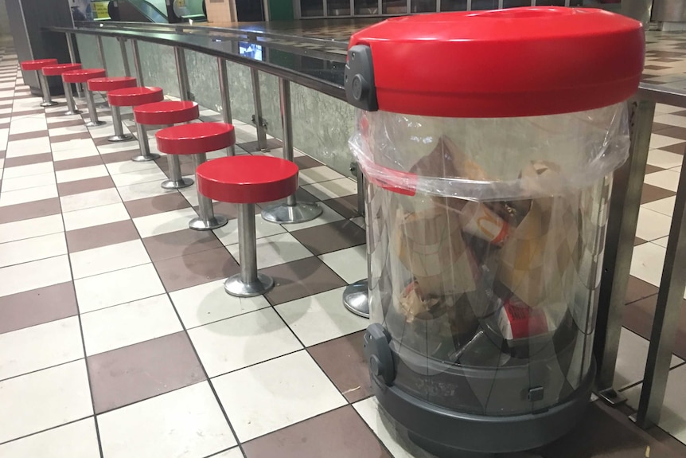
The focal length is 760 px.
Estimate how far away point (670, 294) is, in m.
1.676
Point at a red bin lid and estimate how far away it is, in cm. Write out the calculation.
Location: (496, 61)
Edge pixels: (345, 68), (641, 56)
Apparent span = sqrt((641 - 345)^2 + (68 - 56)^2) = 296 px
Physical span ≈ 53.9 cm
Depth = focal length * physical span / apparent span = 760 * 53.9 / 296 = 138.4 cm
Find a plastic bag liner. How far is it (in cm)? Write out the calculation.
Location: (490, 153)
Edge pixels: (356, 155), (626, 148)
Apparent span = sqrt((626 - 356)^2 + (155 - 148)^2) = 270 px
Physical span ≈ 53.8 cm
Depth = focal length * physical span / apparent span = 760 * 53.8 / 270 = 151.4 cm
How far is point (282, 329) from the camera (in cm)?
231.5
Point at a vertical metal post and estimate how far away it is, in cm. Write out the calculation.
Location: (620, 248)
Edge pixels: (601, 394), (641, 100)
Apparent span = sqrt((641 - 601)^2 + (394 - 100)^2) = 297 px
Physical span ≈ 70.1 cm
Depth = focal length * physical span / apparent span = 760 * 70.1 / 297 = 179.4 cm
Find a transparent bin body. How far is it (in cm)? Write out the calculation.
Location: (489, 252)
Edge pixels: (484, 414), (493, 120)
Apparent span = sqrt((493 - 484)^2 + (414 - 120)^2) = 294 px
Physical span ≈ 61.9 cm
Depth = focal length * physical span / apparent span = 760 * 61.9 / 294 = 160.0 cm
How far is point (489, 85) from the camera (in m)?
1.356
